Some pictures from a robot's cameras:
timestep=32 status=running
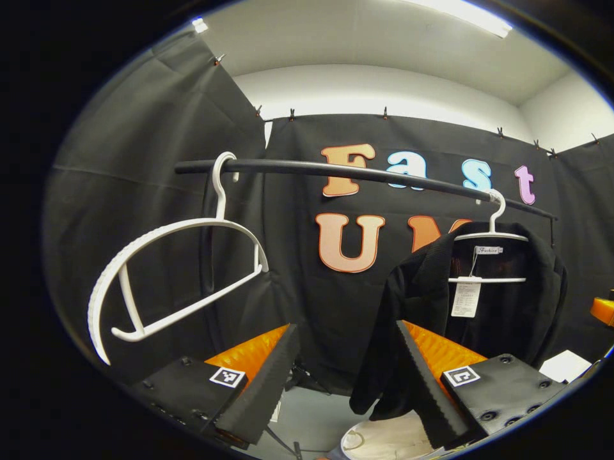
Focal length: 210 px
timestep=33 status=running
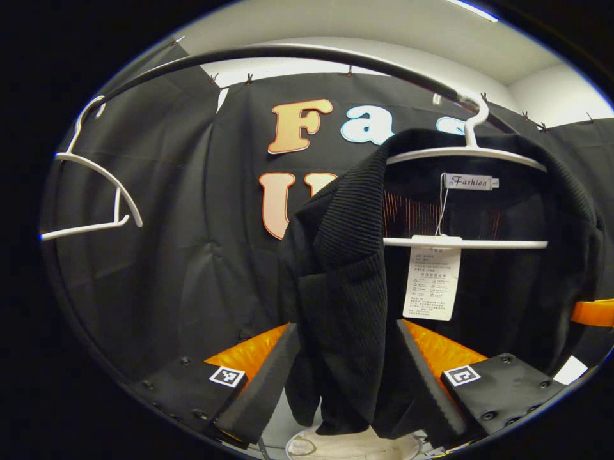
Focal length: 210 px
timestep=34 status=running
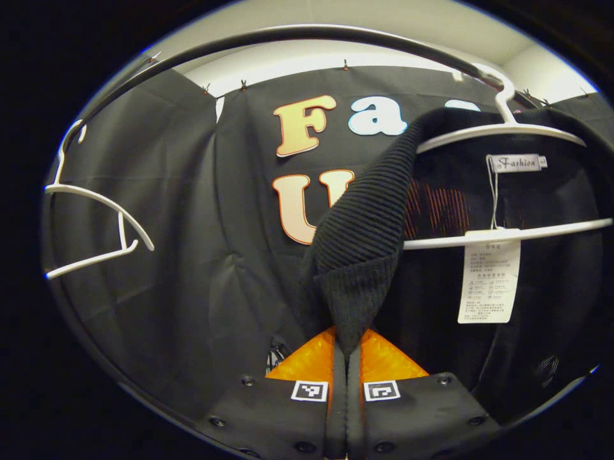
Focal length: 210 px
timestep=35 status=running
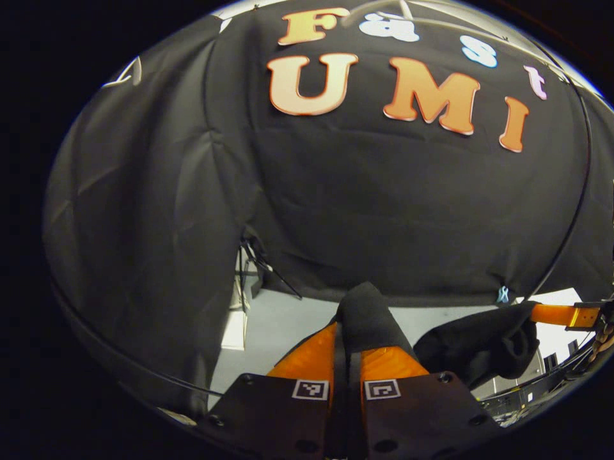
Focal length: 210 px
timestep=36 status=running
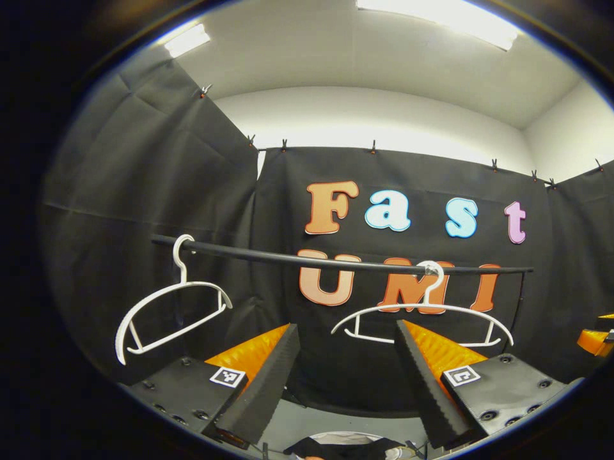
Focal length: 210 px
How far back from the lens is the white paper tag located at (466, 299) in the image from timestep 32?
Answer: about 11.1in
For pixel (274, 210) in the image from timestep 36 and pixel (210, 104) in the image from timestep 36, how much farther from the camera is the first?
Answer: about 17.5in
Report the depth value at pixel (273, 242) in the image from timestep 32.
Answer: about 45.0in
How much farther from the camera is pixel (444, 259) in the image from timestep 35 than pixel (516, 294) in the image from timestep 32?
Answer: 27.6in
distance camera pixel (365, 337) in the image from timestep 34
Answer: about 4.3in
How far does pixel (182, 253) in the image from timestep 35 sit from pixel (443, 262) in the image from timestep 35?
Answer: about 51.7in
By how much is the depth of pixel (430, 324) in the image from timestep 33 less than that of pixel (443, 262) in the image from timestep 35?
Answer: 30.4in
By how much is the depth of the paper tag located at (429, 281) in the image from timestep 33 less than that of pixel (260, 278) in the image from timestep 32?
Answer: 36.7in
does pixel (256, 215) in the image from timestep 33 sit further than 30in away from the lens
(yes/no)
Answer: yes
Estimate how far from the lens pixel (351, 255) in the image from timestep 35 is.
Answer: about 40.8in
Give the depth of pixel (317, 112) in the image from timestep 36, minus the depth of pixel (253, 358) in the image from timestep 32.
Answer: 47.9in
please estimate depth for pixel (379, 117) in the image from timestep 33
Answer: about 30.8in
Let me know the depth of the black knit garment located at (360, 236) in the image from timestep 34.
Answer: about 4.2in
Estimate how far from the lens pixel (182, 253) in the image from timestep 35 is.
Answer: about 31.1in
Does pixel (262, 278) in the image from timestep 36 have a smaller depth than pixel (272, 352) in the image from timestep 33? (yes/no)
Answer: no
